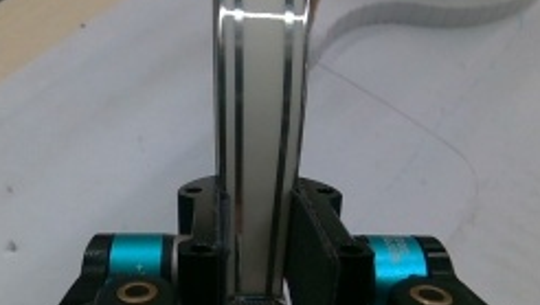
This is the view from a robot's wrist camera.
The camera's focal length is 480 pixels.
### How much farther from the viewer is the spot at pixel (519, 1) than the spot at pixel (62, 159)?
Something like 8.1 centimeters.

### please estimate depth for the spot at pixel (156, 152)
24.6 centimeters.

### Compare the depth of the spot at pixel (365, 163) and the spot at pixel (440, 49). Which is farther?
the spot at pixel (440, 49)

### Is the gap between the camera and the spot at pixel (38, 95) smaller than 60 centimeters?
yes

### What's the z-distance of the spot at pixel (345, 119) from the camera?
The depth is 26.8 centimeters.

### Find the distance between the spot at pixel (38, 95) and the spot at pixel (62, 159).
4.8 centimeters

